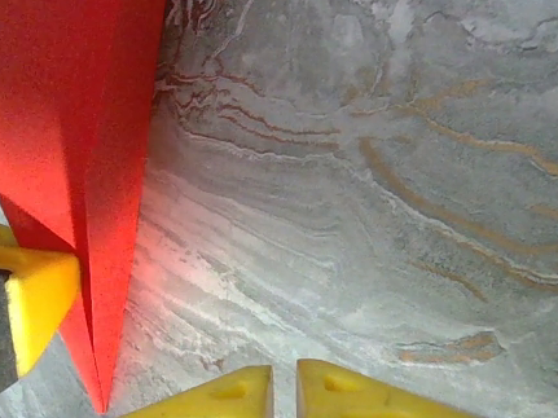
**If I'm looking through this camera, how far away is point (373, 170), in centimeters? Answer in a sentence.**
Point (373, 170) lies at roughly 11.6 centimeters from the camera.

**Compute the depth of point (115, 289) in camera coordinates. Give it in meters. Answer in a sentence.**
The distance between the lens and point (115, 289) is 0.186 meters.

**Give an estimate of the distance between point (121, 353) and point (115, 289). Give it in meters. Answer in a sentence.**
The actual distance between point (121, 353) and point (115, 289) is close to 0.033 meters.

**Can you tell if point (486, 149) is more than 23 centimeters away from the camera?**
No

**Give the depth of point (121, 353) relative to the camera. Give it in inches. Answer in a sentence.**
The distance from the camera to point (121, 353) is 8.0 inches.

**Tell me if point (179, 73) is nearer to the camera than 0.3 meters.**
Yes

